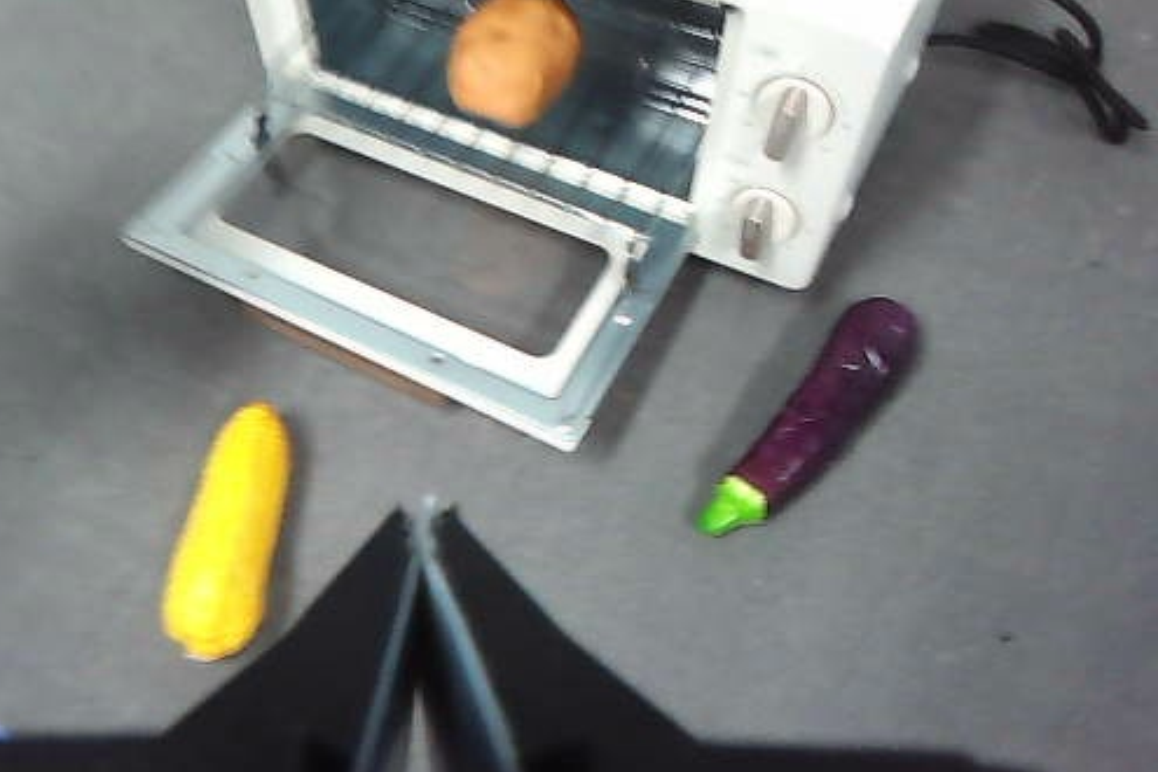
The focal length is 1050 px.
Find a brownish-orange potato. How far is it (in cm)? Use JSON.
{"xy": [513, 57], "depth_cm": 55.3}
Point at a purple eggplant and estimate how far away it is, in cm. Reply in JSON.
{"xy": [871, 345], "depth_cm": 54.5}
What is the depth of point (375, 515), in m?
0.556
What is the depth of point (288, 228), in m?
0.670
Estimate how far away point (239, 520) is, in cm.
51.7
